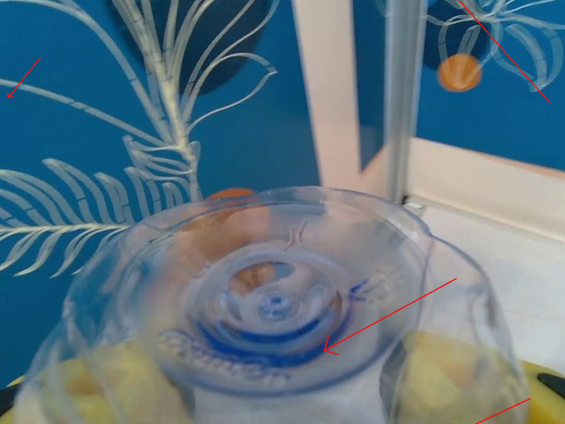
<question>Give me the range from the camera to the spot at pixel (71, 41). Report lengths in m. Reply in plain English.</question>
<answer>The depth is 0.206 metres.</answer>
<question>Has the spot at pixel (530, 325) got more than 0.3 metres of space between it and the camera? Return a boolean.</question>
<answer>true</answer>
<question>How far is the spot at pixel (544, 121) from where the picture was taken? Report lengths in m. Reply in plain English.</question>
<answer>It's 0.499 metres away.</answer>
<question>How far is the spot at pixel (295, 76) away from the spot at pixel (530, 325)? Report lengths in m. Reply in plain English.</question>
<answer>I get 0.482 metres.</answer>
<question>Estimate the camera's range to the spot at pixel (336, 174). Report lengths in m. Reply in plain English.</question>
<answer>The depth is 0.533 metres.</answer>
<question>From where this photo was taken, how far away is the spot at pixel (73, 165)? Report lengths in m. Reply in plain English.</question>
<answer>Looks like 0.231 metres.</answer>
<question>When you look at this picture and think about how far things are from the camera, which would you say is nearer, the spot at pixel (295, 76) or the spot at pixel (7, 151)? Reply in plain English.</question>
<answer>the spot at pixel (7, 151)</answer>
